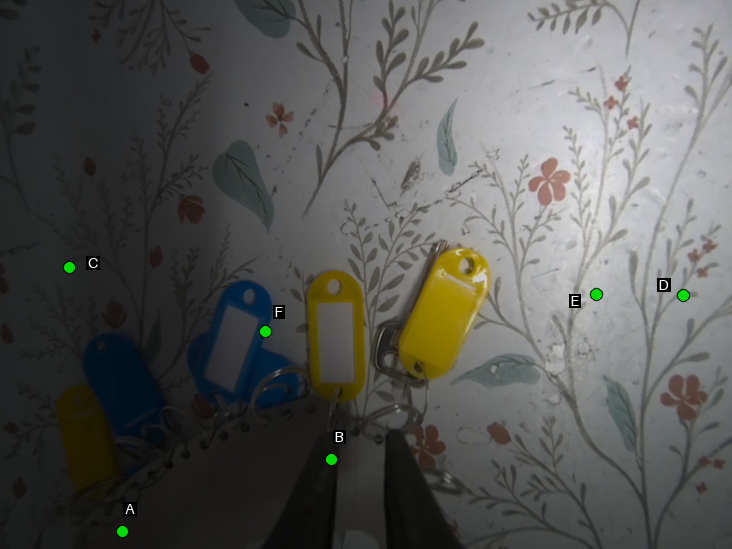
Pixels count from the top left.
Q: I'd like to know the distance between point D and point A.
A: Around 9.5 in.
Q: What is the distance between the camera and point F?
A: Around 4.8 in.
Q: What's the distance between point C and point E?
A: Around 8.4 in.
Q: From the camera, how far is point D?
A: Around 4.4 in.
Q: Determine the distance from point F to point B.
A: Around 2.3 in.
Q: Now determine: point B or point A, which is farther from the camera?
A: Point A.
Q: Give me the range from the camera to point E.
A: Around 4.5 in.
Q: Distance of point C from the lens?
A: Around 5.1 in.
